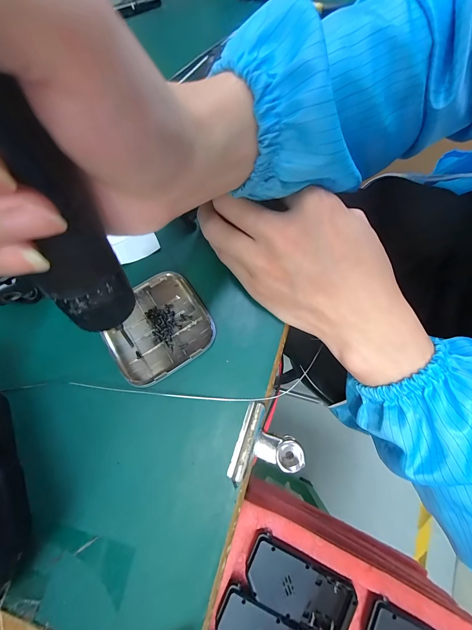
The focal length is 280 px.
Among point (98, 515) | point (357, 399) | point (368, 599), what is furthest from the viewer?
point (368, 599)

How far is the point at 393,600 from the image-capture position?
0.295m

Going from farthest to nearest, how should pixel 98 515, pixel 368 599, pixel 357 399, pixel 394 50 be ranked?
pixel 368 599 > pixel 357 399 > pixel 98 515 > pixel 394 50

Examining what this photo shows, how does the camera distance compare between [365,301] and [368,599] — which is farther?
[368,599]

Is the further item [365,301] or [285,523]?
[285,523]

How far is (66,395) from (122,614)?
0.138 m

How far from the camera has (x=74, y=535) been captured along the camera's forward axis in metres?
0.179

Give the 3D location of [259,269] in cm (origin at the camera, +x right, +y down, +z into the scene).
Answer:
(1.5, -3.0, 18.1)

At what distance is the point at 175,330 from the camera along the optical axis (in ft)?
0.676

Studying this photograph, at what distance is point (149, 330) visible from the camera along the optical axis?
0.687 ft

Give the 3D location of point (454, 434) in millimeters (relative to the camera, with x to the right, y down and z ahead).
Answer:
(127, 69, 163)

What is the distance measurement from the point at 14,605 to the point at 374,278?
0.971ft

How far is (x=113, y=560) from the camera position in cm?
17.4

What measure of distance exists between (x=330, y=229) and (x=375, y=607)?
38.7 cm

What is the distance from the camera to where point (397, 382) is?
180mm

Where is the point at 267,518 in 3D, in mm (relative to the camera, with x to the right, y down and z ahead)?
(36, 230, 317)

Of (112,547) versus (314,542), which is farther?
(314,542)

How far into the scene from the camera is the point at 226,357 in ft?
0.666

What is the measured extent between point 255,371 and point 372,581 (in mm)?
296

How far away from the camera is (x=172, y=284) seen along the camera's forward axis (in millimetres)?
215

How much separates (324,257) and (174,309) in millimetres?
112

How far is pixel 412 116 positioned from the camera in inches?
7.77

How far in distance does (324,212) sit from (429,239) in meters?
0.275
